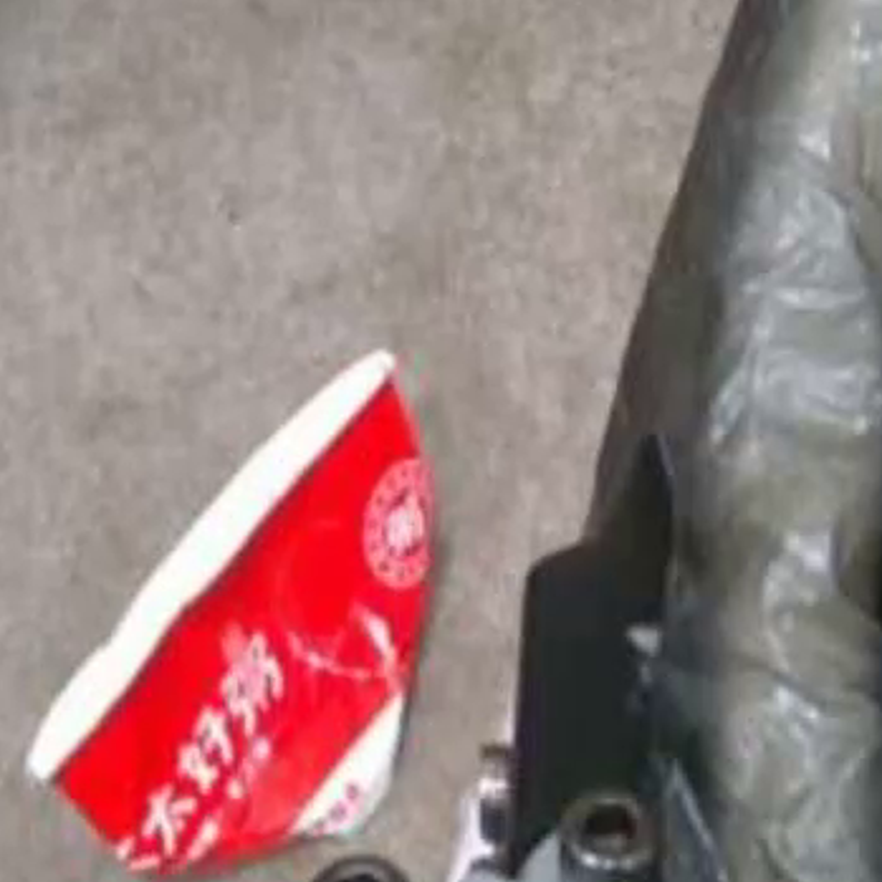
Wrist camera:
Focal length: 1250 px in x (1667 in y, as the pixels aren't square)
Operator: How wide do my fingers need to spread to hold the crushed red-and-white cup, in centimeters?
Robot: 10.0 centimeters.
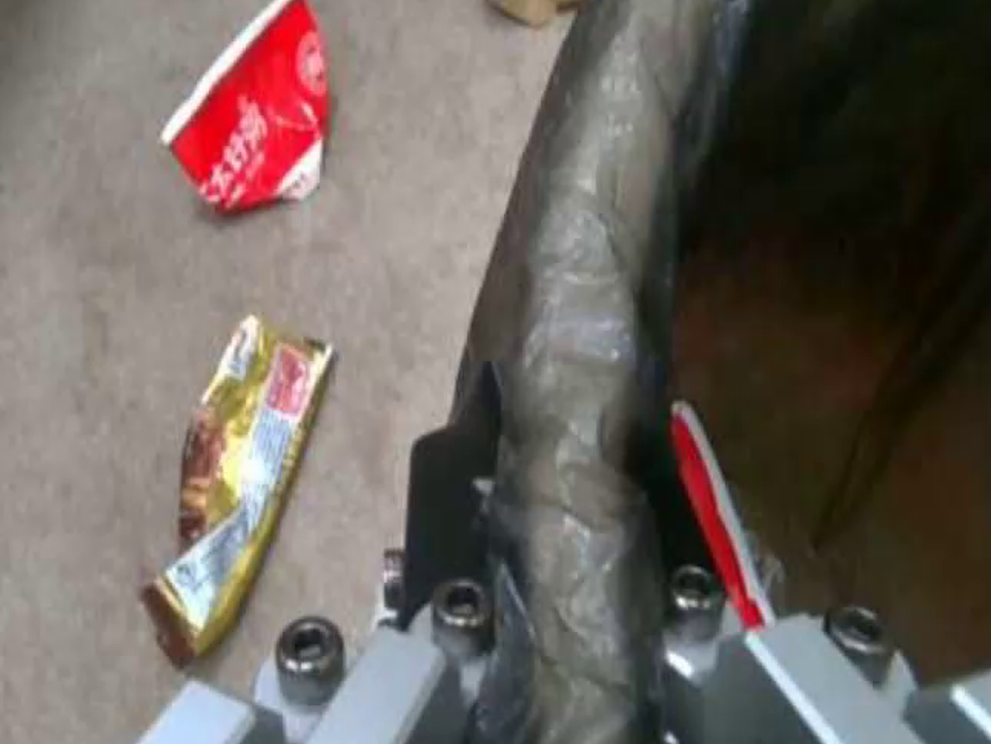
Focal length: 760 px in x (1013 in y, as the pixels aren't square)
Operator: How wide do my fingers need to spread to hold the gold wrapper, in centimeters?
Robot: 6.4 centimeters.
